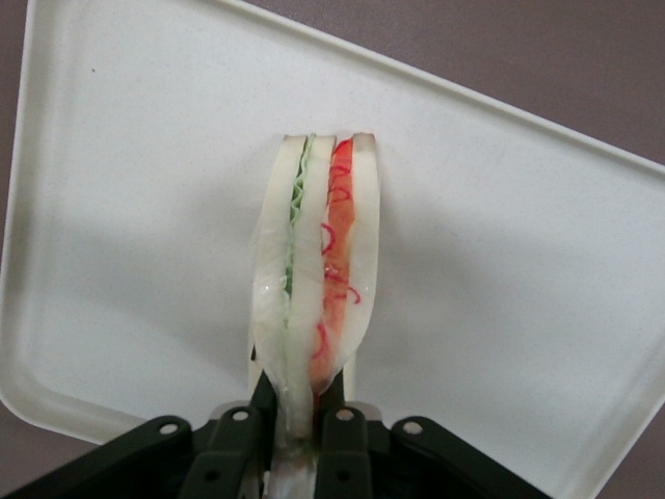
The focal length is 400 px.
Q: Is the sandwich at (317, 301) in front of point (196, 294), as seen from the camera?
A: Yes.
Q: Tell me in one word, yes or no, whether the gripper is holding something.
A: Yes
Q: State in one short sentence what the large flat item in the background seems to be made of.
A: It seems to be made of plastic.
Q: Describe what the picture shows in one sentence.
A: A black gripper holds a wrapped sandwich with green and reddish fillings over an off-white tray on a brownish surface.
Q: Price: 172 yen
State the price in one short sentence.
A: The price is 172 yen.
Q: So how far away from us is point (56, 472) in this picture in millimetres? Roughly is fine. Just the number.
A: 94
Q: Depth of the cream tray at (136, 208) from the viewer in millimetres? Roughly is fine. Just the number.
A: 219
